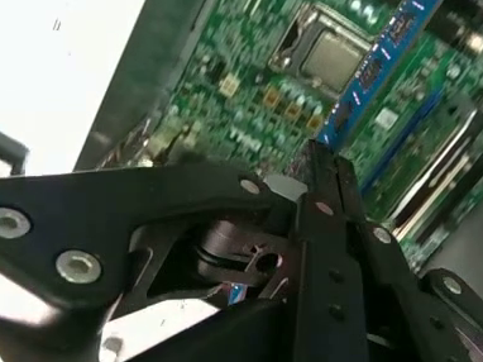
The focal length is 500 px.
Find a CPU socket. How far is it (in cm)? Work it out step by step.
Pixel: (320, 51)
Opposite edges: (302, 81), (342, 16)
Size in pixels = √((342 − 302)² + (81 − 16)²) = 76 px
Real size ≈ 5.1 cm
Distance from the camera = focal length × real size / size in pixels = 500 × 5.1 / 76 = 33.6 cm
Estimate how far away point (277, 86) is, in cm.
36.4
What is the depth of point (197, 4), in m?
0.334
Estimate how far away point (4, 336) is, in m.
0.071
